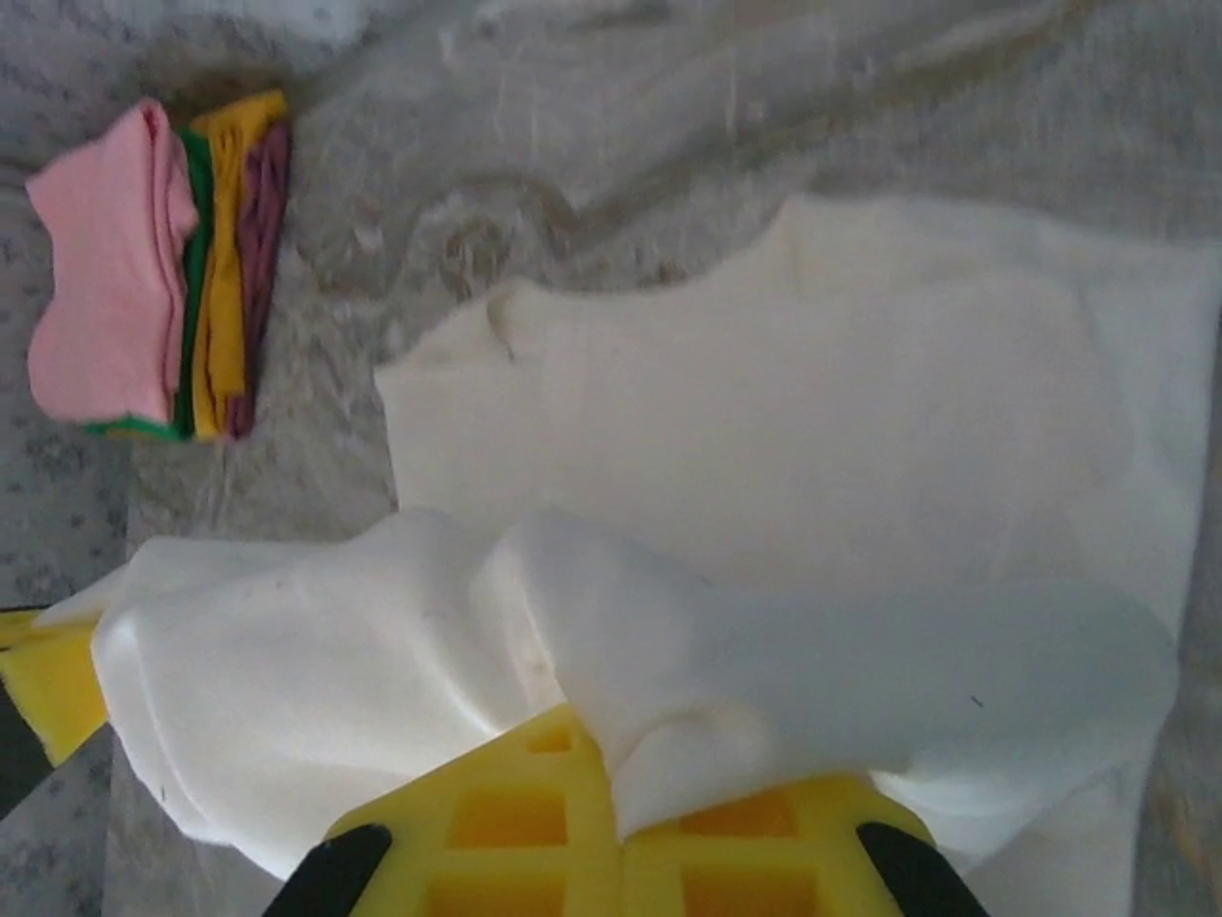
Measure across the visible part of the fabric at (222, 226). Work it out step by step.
Real span ≈ 19.9 cm
Edges: (196, 400), (242, 100)
Span in pixels = √((242 - 196)² + (400 - 100)²) = 304 px
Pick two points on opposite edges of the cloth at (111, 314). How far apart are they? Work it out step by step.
Real span ≈ 18.7 cm
Edges: (110, 127), (113, 419)
Span in pixels = √((113 - 110)² + (419 - 127)²) = 292 px
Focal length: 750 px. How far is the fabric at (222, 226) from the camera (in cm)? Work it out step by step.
Depth = focal length · real span / span in pixels = 750 · 19.9 / 304 = 49.1 cm
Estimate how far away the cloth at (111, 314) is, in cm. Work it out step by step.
Depth = focal length · real span / span in pixels = 750 · 18.7 / 292 = 48.0 cm
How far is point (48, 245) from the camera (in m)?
0.651
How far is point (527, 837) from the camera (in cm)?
7.2
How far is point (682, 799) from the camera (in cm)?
6.5
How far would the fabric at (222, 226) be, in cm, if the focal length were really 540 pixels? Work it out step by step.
Depth = focal length · real span / span in pixels = 540 · 19.9 / 304 = 35.3 cm
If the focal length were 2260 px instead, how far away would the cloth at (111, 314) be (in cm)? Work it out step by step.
Depth = focal length · real span / span in pixels = 2260 · 18.7 / 292 = 144.7 cm
